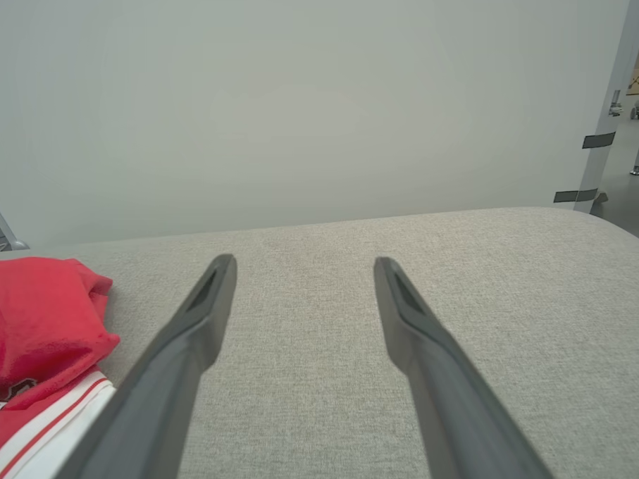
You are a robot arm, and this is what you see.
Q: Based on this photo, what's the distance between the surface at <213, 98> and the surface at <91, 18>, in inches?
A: 8.7 in.
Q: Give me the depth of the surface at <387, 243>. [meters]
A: 0.384 m.
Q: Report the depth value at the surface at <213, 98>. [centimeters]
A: 55.2 cm.
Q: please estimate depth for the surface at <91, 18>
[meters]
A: 0.495 m.
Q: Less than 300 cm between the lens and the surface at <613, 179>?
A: Yes.
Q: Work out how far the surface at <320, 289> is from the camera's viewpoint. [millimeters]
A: 316 mm.
